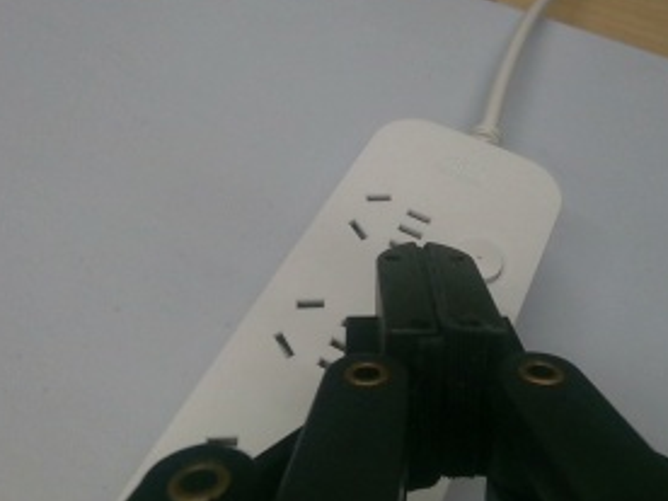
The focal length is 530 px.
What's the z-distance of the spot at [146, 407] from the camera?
16.2 cm from the camera.

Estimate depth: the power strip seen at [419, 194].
That's 16.8 cm.

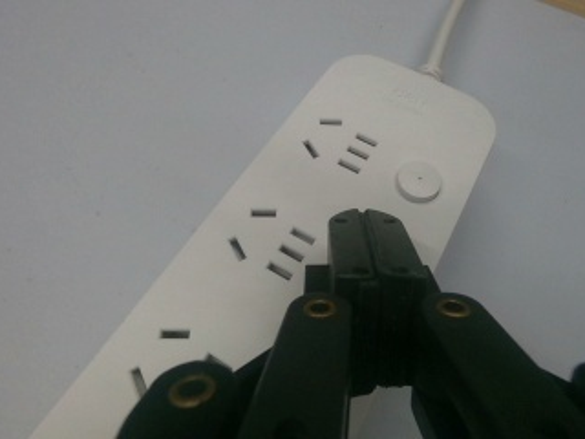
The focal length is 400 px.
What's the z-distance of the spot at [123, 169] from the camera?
16.5 cm from the camera.

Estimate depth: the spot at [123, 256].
That's 14.8 cm.

